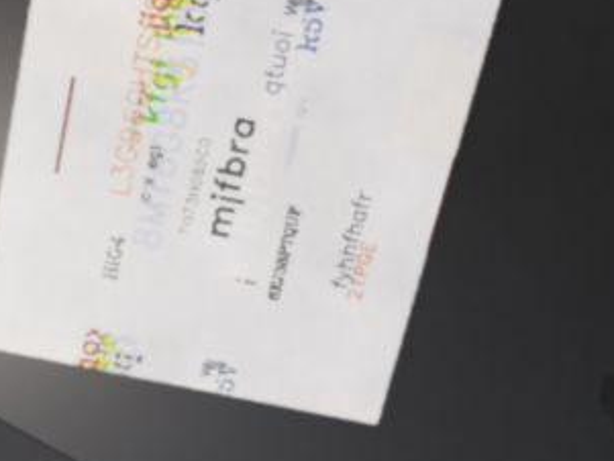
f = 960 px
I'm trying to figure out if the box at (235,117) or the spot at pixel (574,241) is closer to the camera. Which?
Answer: box at (235,117)
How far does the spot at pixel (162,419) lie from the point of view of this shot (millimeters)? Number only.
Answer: 416
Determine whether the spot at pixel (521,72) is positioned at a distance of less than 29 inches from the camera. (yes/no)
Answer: Yes.
